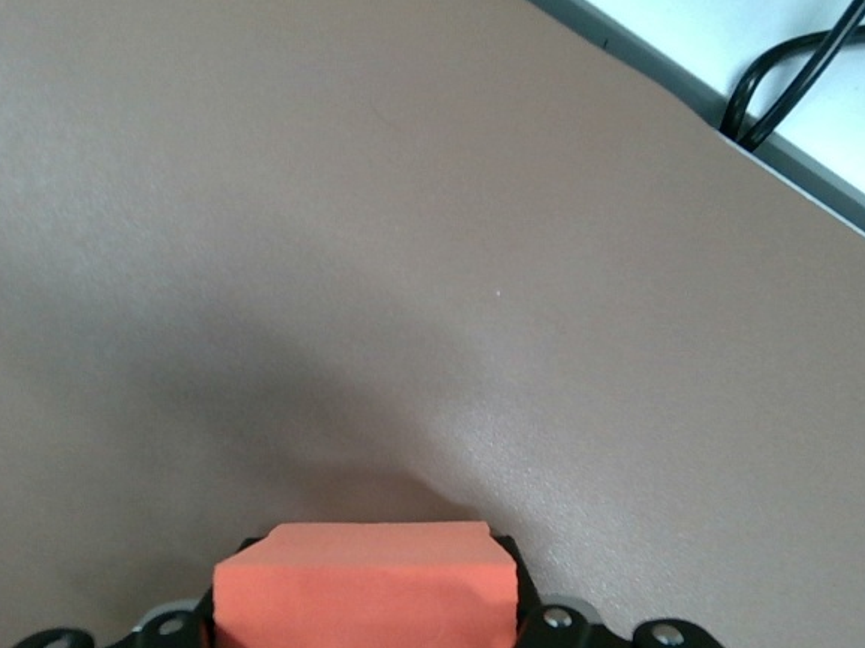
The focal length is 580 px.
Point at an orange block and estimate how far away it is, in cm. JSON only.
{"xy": [340, 615], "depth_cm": 11.4}
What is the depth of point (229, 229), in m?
0.187
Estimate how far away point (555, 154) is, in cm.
19.4
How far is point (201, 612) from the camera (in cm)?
11.8
